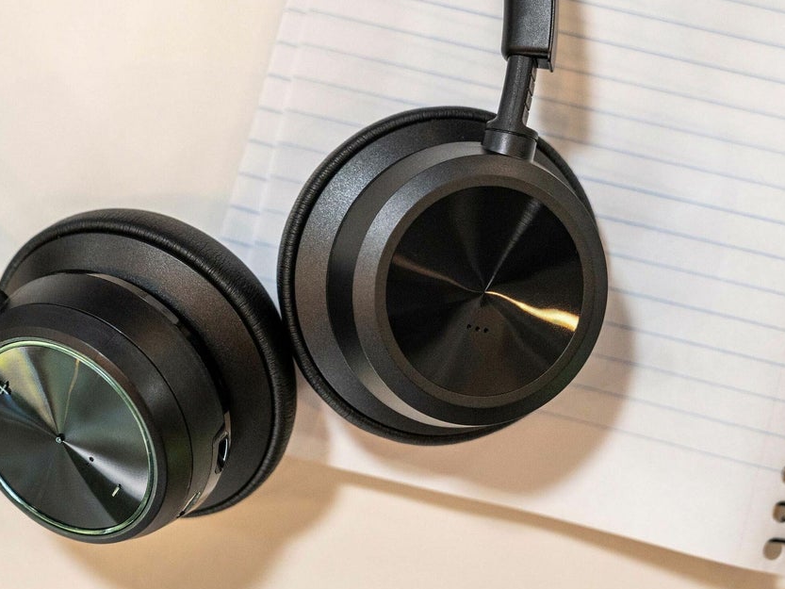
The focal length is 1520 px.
From the lens, the left ear cup @ (440, 278) is about 29.8 cm away.
From the lens, the black ear cushion @ (297, 235) is about 31.6 cm away.
From the lens, the black wireless headset @ (139, 292) is about 30.5 cm away.
From the lens, the spiral bound notebook @ (669, 38) is about 34.4 cm away.
From the lens, the spot at pixel (416, 333) is about 29.9 cm away.
